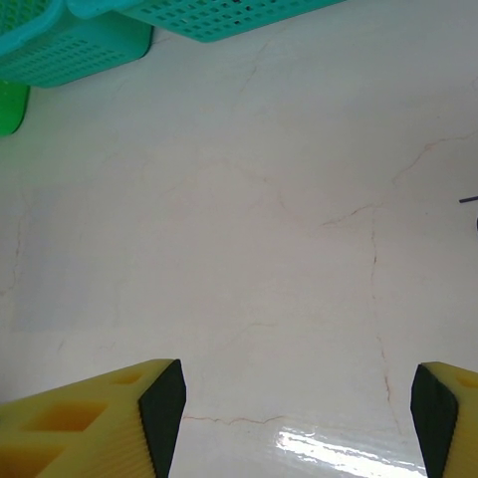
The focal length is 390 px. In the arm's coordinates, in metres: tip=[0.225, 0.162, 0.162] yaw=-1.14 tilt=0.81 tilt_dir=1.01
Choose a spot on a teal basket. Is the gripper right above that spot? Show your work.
Teal basket: pixel (32, 44)
Going straight down, the gripper lands at: (430, 340)
Gap right in the image ~ -0.299 m
Gap up in the image ~ 0.243 m
Image right, in the arm's axes = (cos(yaw), sin(yaw)) = (cos(-1.14), sin(-1.14)) = (0.418, -0.909)
Image up, in the arm's axes = (-sin(yaw), cos(yaw)) = (0.909, 0.418)
Move = gap right * image right + gap up * image up = -0.299 * (0.418, -0.909) + 0.243 * (0.909, 0.418) = (0.096, 0.373) m
Target = tip + move = (0.225, 0.162) + (0.096, 0.373) = (0.321, 0.535) m
Distance to move = sqrt(0.096**2 + 0.373**2) = 0.385 m
Lined up (within 0.02 m)? 0.385 >= 0.02, so no
